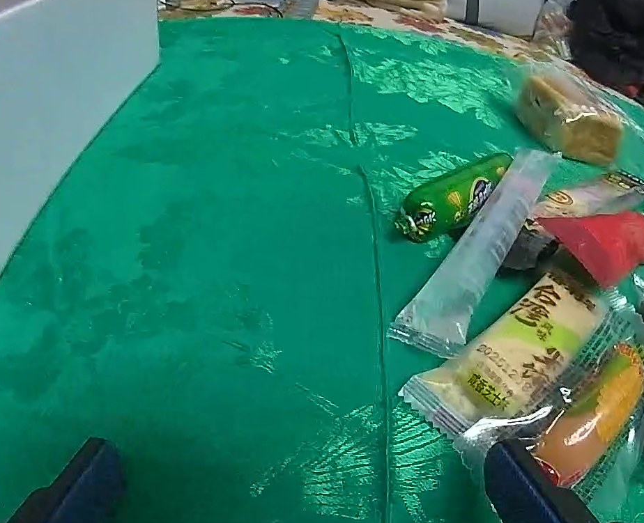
(1) The red packet seen at (606, 244) or the green sausage seen at (456, 196), which one's closer? Reply in plain English.
Solution: The red packet is in front.
(2) How far is the red packet seen at (606, 244) to the wrapped cake seen at (567, 118), in centimeters? Reply in plain English.
Solution: Around 16.0 cm.
(3) What distance separates the orange snack seen at (592, 418) from the camera, in centimeters? Reply in plain English.
Solution: Maybe 10.8 cm.
